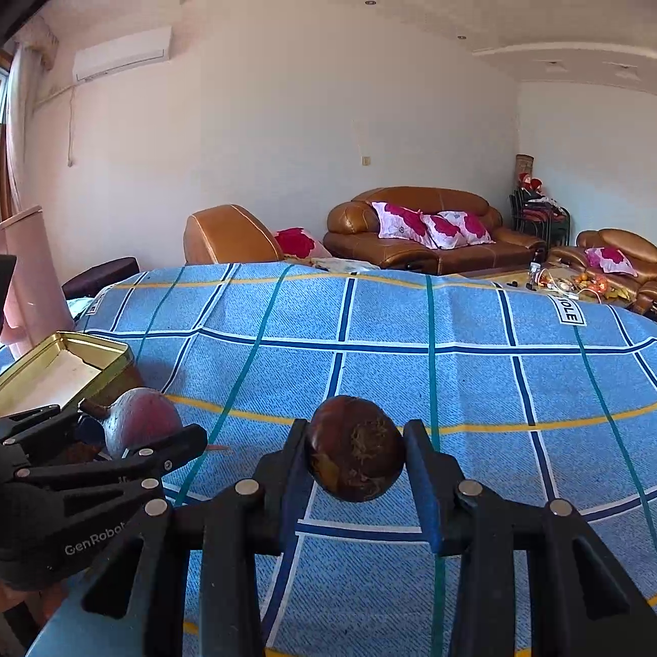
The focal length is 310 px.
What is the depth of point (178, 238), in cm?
202.5
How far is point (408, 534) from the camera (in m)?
0.144
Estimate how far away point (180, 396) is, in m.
0.236
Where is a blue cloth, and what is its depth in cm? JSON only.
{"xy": [589, 405], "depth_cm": 20.2}
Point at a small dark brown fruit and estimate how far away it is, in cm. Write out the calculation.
Position in the image: (356, 448)
Edges: (313, 415), (393, 483)
Size in the image = √((393 - 313)² + (483 - 415)²) = 105 px
Physical size ≈ 3.8 cm
Distance from the camera = focal length × physical size / size in the image = 310 × 3.8 / 105 = 11.2 cm
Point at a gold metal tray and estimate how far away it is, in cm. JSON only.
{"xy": [117, 377], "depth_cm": 20.3}
